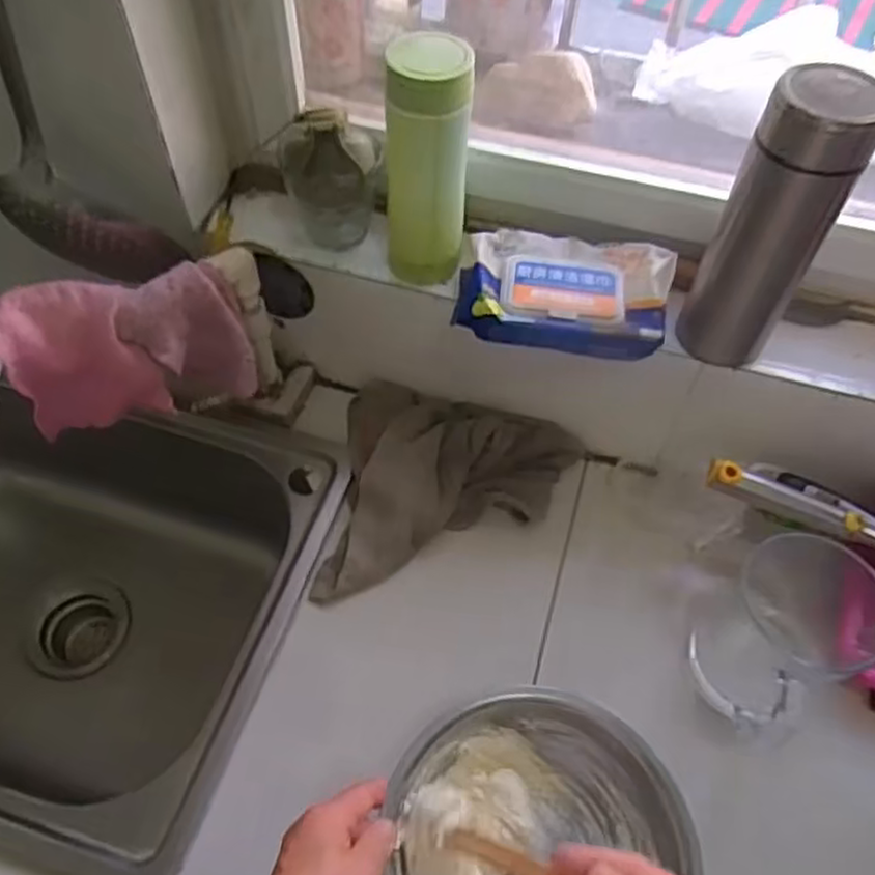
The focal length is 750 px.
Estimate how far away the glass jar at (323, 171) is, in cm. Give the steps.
Endpoints: (331, 108), (331, 250)
Real size ≈ 11.9 cm
Size in the image = 250 − 108 = 142 px
Distance = focal length × real size ÷ size in the image = 750 × 11.9 ÷ 142 = 62.9 cm
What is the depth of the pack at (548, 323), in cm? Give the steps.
Endpoints: (459, 277), (666, 307)
Real size ≈ 17.0 cm
Size in the image = √((666 − 459)² + (307 − 277)²) = 209 px
Distance = focal length × real size ÷ size in the image = 750 × 17.0 ÷ 209 = 61.0 cm
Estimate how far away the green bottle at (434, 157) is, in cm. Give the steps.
Endpoints: (429, 30), (429, 284)
Real size ≈ 19.7 cm
Size in the image = 284 − 30 = 254 px
Distance = focal length × real size ÷ size in the image = 750 × 19.7 ÷ 254 = 58.2 cm
